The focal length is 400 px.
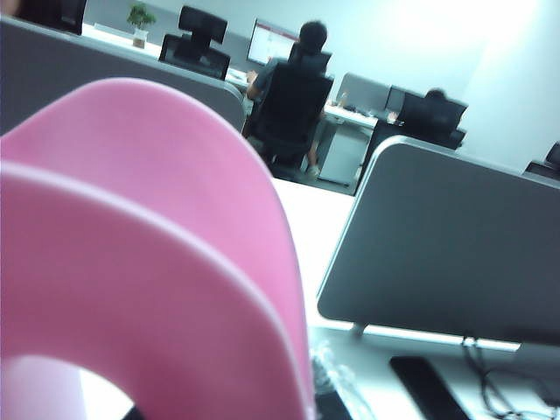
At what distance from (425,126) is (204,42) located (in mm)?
1607

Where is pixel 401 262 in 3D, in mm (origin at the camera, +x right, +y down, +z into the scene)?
(189, 88, 649)

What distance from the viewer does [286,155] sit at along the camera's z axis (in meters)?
3.23

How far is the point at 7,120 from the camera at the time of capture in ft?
1.48

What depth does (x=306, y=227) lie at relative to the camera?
1044 mm

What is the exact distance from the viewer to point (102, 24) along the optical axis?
3.41 metres

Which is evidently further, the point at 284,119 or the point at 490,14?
the point at 490,14

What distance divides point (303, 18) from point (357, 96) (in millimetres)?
872

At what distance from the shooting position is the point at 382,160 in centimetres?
56.1

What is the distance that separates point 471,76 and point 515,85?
547mm

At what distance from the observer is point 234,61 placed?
357.3 centimetres

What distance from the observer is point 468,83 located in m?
3.79

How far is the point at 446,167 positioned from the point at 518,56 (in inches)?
135.82

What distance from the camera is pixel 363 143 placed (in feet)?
12.99

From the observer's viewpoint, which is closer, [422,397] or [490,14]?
[422,397]

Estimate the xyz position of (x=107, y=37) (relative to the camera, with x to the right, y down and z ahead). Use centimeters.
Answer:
(-143.7, -138.6, 323.1)

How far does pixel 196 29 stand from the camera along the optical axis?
2590mm

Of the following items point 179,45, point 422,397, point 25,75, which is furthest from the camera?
point 179,45

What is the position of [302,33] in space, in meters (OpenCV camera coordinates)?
(0.117, -1.193, 2.721)

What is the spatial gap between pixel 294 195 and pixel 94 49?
84.2cm

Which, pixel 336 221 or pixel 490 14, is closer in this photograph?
pixel 336 221

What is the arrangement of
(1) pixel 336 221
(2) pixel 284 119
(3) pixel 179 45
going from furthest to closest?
1. (2) pixel 284 119
2. (3) pixel 179 45
3. (1) pixel 336 221

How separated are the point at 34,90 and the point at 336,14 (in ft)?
11.70
